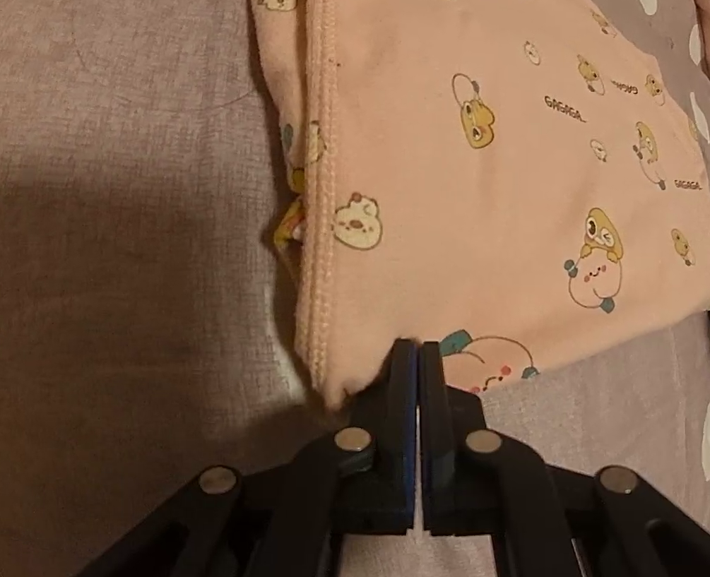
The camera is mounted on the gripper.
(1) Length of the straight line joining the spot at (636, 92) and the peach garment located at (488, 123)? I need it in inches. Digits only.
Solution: 7.2
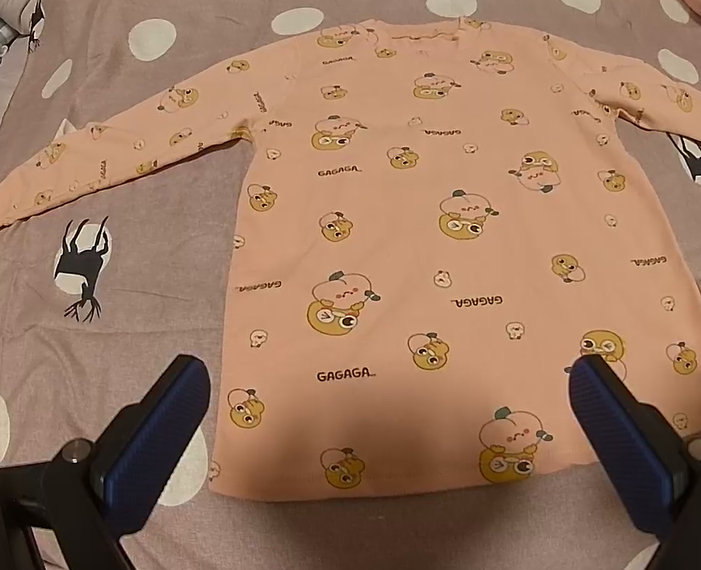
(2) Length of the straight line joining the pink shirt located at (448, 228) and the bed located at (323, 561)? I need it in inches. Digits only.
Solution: 9.5
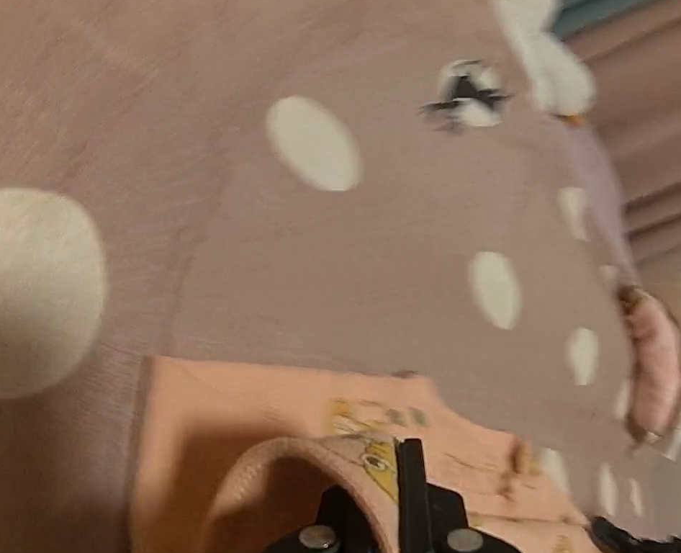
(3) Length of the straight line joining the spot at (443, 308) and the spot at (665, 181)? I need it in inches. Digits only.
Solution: 52.4
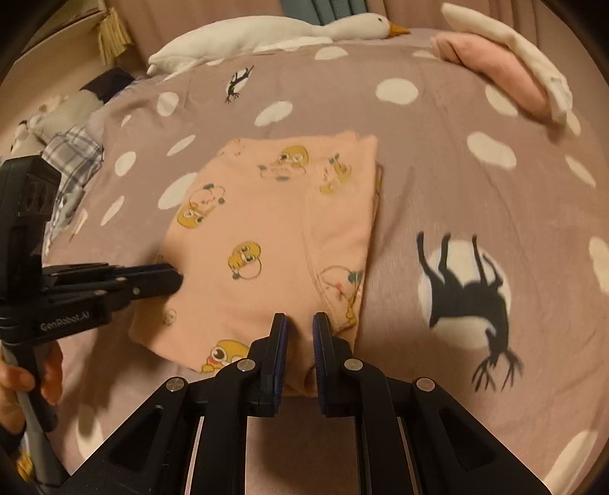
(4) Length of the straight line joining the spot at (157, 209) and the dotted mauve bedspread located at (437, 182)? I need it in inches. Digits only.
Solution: 12.4
